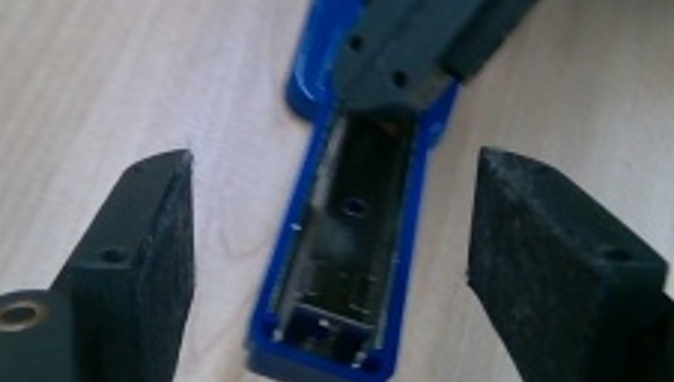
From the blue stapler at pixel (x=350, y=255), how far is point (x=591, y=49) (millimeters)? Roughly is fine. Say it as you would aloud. One hundred forty-five millimetres.
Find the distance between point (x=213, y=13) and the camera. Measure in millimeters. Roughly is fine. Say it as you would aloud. Two hundred two millimetres.
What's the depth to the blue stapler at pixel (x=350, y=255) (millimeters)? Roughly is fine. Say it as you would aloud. One hundred fifteen millimetres.
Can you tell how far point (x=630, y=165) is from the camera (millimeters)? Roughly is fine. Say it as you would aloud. Two hundred eight millimetres.
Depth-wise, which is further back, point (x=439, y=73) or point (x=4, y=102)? Point (x=4, y=102).
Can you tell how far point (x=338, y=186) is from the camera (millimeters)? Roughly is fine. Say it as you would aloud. One hundred twenty-three millimetres.
